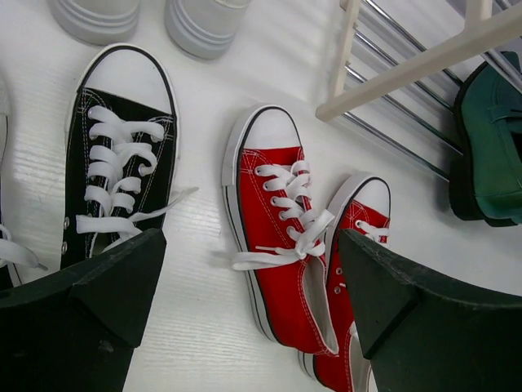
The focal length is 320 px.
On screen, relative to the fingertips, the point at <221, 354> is lower.
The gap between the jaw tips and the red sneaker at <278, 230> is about 15 centimetres.
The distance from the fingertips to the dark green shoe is 43 centimetres.
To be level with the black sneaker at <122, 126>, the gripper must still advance 11 centimetres.
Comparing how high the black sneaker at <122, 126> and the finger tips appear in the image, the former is higher.
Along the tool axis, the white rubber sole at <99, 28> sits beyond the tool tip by 19 centimetres.
